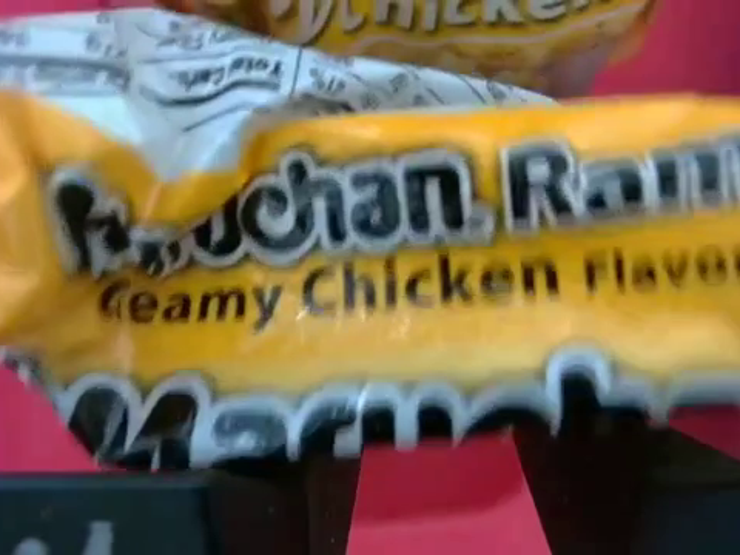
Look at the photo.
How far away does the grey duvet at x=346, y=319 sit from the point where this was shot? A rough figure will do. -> not found
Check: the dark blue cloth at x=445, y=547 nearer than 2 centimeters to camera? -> not in the image
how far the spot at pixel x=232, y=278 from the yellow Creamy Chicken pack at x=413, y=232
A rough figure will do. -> 2 centimeters
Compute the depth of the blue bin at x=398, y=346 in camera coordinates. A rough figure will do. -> no blue bin in view
